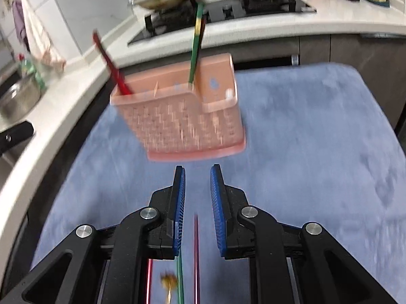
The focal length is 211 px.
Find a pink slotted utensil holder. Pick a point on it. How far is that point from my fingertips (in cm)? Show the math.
Where the fingertips would meet: at (198, 179), depth ≈ 12.9 cm
Pink slotted utensil holder: at (185, 119), depth ≈ 29.9 cm
Forward = object depth - fingertip depth = 29.9 - 12.9 = 17.0 cm
Right of the fingertips ≈ -1.7 cm
Down from the fingertips ≈ -4.0 cm
Straight-line distance = √(forward² + right² + down²) = √(17.0² + (-1.7)² + (-4.0)²) = 17.5 cm
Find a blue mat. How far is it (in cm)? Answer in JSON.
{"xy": [314, 130], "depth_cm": 32.6}
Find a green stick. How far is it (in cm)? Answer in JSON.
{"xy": [195, 43], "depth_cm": 27.4}
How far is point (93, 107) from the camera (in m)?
0.625
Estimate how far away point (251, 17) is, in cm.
66.1
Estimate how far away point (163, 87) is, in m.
0.338
